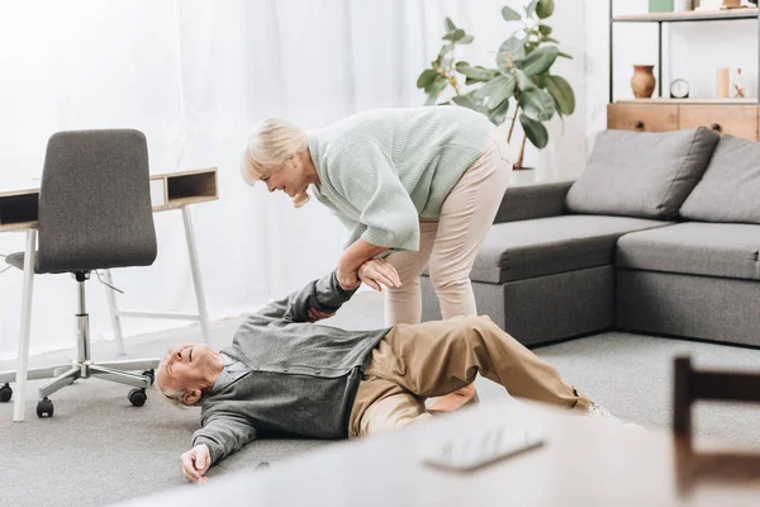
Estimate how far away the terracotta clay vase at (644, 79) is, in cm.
591.0
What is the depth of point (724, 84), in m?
5.699
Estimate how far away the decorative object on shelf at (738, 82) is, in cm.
569.5
